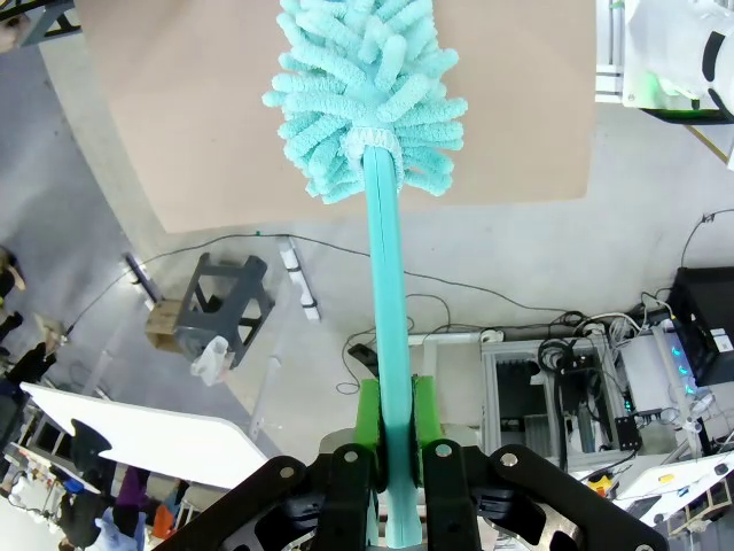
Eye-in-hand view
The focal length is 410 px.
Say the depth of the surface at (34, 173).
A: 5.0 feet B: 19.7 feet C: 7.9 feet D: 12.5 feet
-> A
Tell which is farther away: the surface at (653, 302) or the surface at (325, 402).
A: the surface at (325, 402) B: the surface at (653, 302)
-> A
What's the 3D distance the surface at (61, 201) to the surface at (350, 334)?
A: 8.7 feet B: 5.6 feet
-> B
